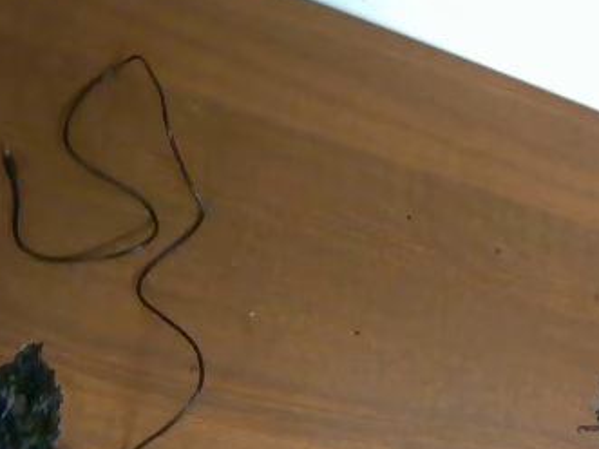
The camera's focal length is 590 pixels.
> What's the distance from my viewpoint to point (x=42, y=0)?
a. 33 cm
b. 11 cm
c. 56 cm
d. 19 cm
c
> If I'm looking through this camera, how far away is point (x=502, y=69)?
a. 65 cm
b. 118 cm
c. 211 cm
a
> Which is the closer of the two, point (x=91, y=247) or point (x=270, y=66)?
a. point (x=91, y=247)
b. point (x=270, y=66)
a
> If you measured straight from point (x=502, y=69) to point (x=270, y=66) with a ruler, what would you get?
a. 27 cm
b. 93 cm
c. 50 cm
a
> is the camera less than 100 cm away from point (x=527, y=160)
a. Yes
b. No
a
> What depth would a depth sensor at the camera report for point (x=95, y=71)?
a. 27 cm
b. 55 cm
b
